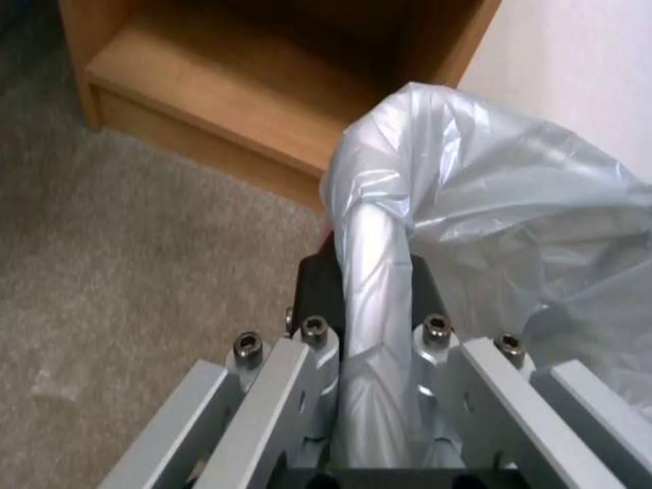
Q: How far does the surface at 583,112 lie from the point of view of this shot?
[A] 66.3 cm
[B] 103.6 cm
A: A
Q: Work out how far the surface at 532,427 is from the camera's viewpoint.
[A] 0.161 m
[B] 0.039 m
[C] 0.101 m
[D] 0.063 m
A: D
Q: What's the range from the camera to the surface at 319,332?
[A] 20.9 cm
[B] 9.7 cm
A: B
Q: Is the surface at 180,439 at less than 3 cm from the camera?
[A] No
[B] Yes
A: A
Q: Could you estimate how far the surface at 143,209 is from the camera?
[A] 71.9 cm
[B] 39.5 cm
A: B
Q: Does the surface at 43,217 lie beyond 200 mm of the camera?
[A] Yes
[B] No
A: A
